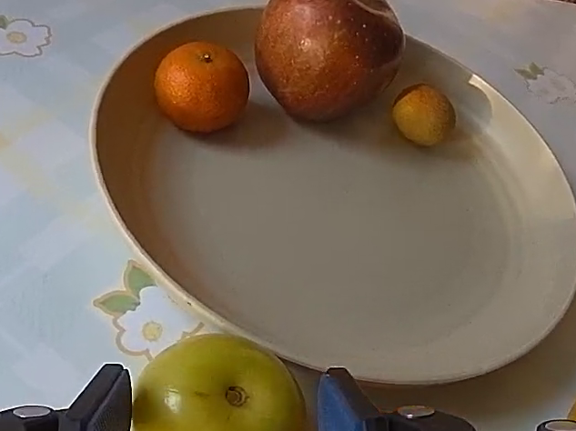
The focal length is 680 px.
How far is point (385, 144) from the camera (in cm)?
29.2
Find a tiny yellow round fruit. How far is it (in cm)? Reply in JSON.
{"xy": [424, 115], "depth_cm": 28.4}
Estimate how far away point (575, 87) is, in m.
0.375
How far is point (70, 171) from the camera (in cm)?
25.7
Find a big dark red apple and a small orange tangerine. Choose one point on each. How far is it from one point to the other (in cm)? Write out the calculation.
Big dark red apple: pixel (328, 47), depth ≈ 25.8 cm
Small orange tangerine: pixel (201, 86), depth ≈ 25.8 cm
Offset across the image ≈ 5.2 cm
Depth offset = 25.8 - 25.8 = 0.0 cm
Distance = √(offset across the image² + depth offset²) = √(5.2² + 0.0²) = 5.2 cm
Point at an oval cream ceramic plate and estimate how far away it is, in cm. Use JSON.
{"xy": [354, 297], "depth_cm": 23.6}
